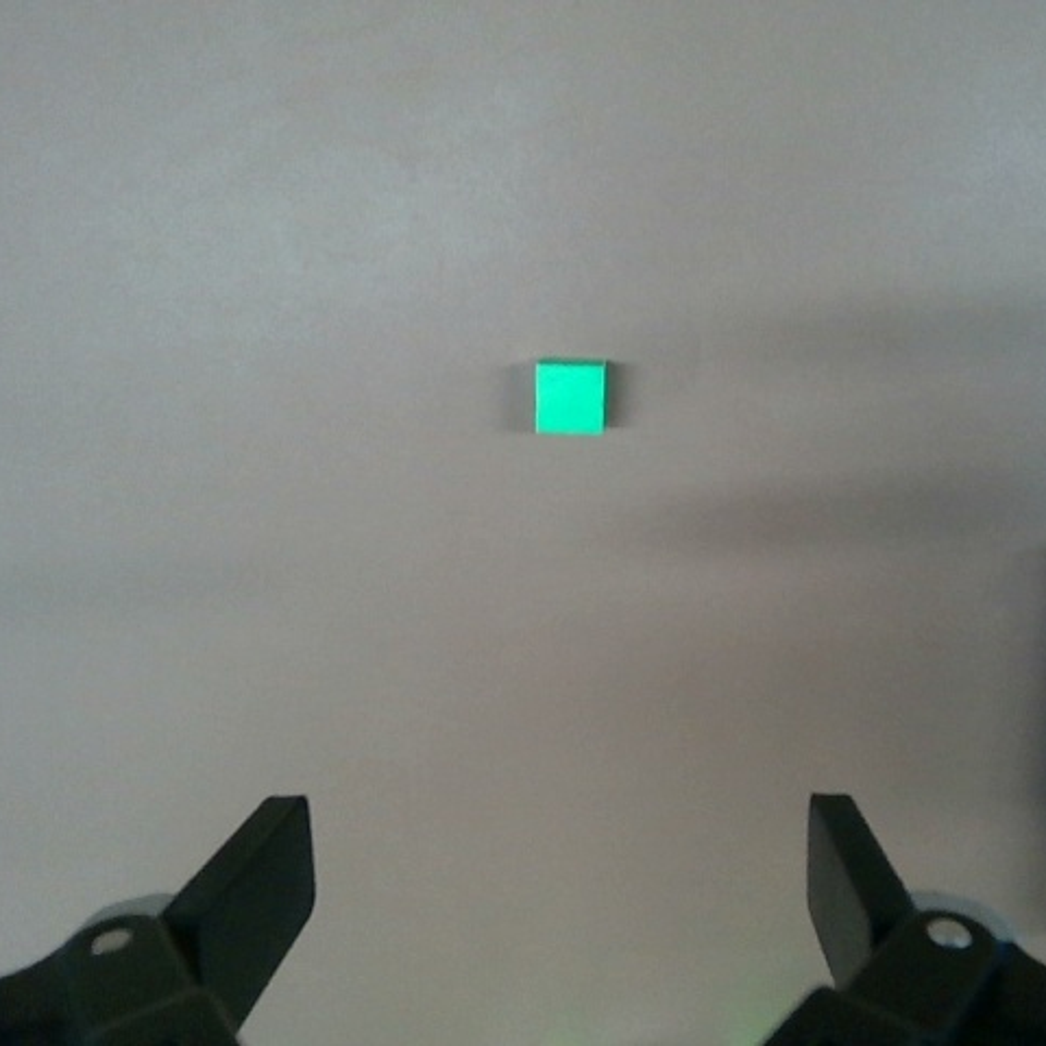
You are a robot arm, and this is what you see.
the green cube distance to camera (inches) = 17
